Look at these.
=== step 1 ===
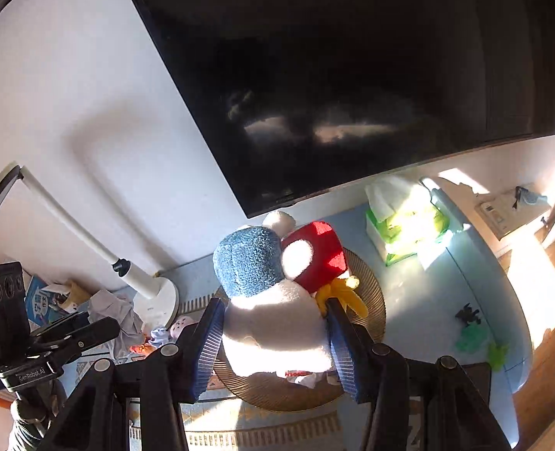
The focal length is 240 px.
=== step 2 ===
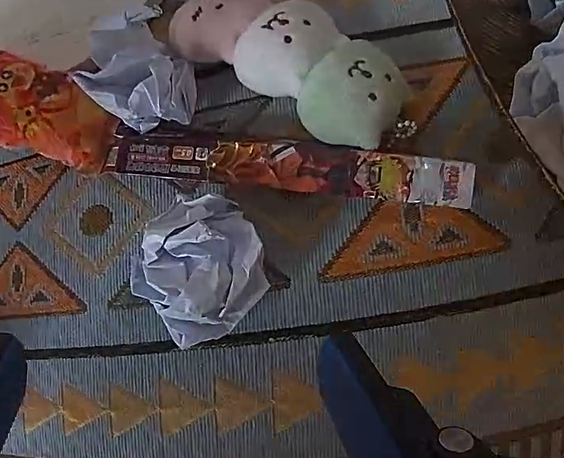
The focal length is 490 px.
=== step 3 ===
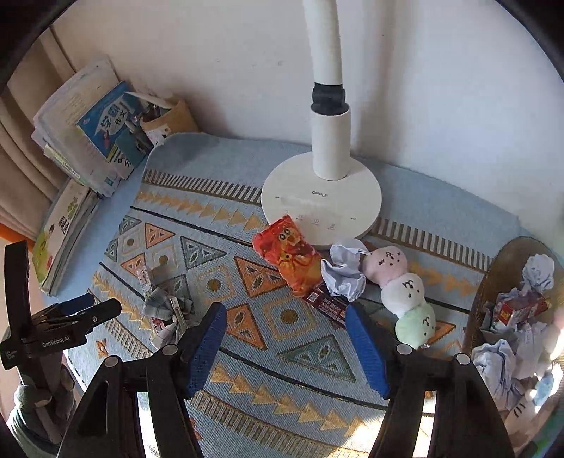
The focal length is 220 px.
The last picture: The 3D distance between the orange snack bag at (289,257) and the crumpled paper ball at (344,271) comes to 5.8 cm.
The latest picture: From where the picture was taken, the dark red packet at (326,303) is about 20.6 cm away.
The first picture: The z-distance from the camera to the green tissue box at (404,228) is 35.2 cm.
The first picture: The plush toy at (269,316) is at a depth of 10.3 cm.
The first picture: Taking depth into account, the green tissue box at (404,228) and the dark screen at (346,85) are 24.3 cm apart.
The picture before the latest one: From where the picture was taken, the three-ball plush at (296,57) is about 19.2 cm away.
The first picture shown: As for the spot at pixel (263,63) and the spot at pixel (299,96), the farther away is the spot at pixel (299,96).
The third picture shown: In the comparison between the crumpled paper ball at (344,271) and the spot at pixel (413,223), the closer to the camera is the crumpled paper ball at (344,271).
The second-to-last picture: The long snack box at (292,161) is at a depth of 19.9 cm.
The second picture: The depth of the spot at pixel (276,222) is 21.5 cm.
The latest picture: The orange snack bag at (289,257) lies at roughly 21.9 cm from the camera.
